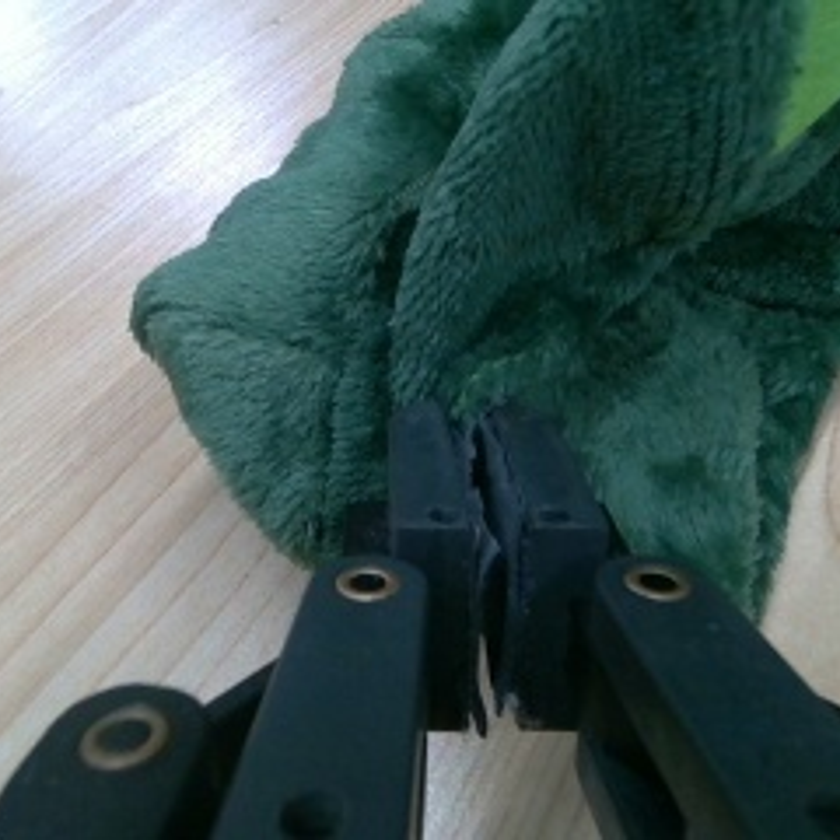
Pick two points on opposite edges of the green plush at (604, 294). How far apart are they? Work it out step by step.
True span ≈ 10.6 cm
Edges: (336, 91), (805, 446)
Span in the image = sqrt((805 - 336)^2 + (446 - 91)^2) = 588 px
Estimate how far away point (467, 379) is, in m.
0.112
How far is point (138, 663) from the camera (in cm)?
14.3
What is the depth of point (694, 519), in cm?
11.2
